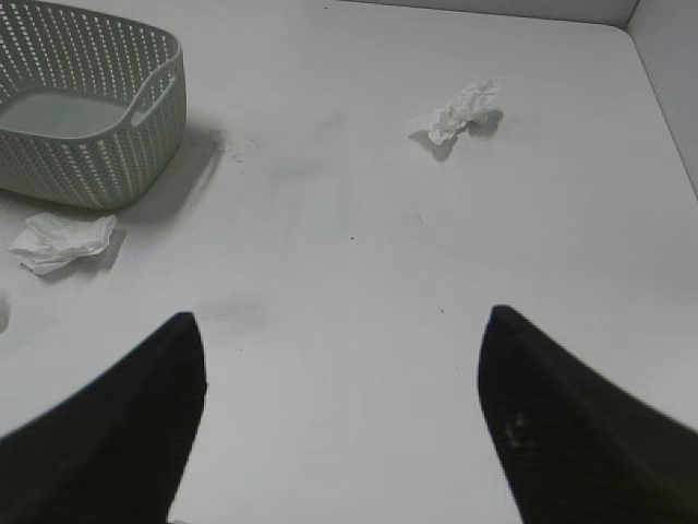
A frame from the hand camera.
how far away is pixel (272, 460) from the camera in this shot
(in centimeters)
Approx. 33.8 centimeters.
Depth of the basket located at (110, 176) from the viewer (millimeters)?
Approx. 423 millimeters.
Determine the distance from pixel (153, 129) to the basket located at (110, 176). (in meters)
Approx. 0.050 meters.
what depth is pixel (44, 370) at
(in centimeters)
Approx. 38.4 centimeters.
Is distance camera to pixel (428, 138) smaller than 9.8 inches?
No.
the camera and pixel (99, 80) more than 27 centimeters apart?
Yes.
